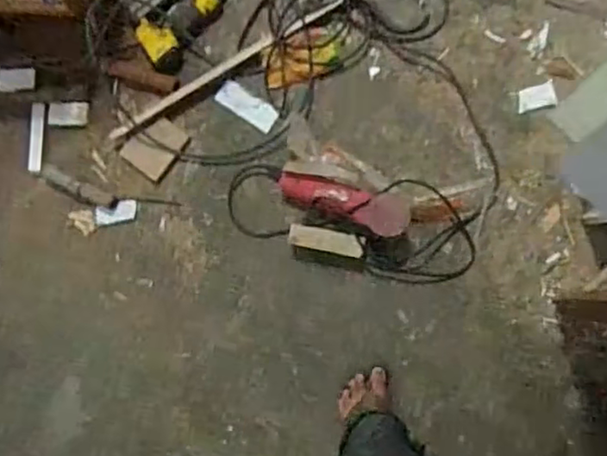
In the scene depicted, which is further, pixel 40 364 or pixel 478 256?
pixel 40 364

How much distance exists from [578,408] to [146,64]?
116.6 centimetres

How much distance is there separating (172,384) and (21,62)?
2.713 ft

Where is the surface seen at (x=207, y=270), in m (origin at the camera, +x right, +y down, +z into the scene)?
(-0.218, 0.097, 1.467)

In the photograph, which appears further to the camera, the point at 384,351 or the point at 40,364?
the point at 40,364

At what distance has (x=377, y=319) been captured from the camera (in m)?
1.374

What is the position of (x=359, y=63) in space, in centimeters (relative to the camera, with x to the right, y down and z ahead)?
(12.4, -36.1, 142.4)

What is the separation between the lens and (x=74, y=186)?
148.7 centimetres

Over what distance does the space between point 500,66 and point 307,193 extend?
1.618ft

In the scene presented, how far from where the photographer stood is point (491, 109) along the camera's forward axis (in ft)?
4.507

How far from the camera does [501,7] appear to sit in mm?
1392

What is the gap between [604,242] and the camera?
4.287 ft

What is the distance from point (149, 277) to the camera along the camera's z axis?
4.895 feet

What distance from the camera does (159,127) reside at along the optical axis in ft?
4.889

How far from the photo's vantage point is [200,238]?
1.469 m

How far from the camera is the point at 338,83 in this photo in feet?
4.681

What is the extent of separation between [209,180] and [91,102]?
334 mm

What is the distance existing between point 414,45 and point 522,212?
42.5 cm

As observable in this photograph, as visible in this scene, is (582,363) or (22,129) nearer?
(582,363)

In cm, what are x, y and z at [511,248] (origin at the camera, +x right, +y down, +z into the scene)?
(43.5, 4.2, 135.3)

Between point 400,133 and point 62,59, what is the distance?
79.0 cm
